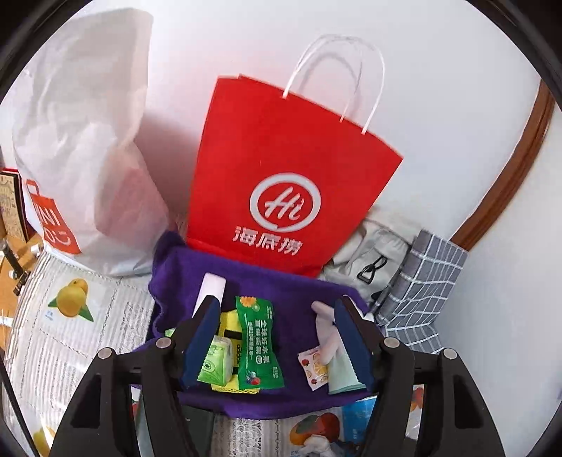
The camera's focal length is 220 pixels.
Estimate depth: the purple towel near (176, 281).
278 mm.

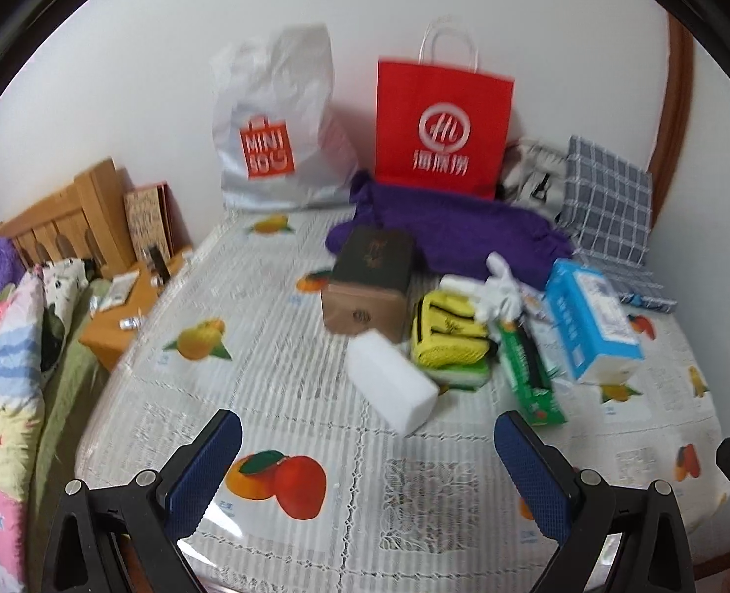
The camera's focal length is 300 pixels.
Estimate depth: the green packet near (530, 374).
257 mm.

